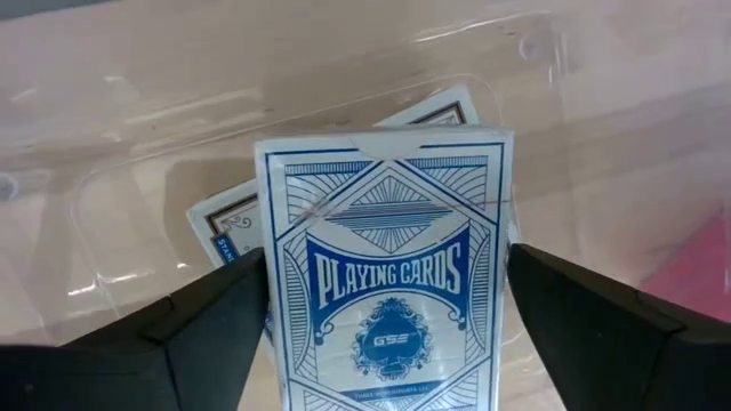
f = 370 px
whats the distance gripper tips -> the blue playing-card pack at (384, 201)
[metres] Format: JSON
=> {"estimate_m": 0.026}
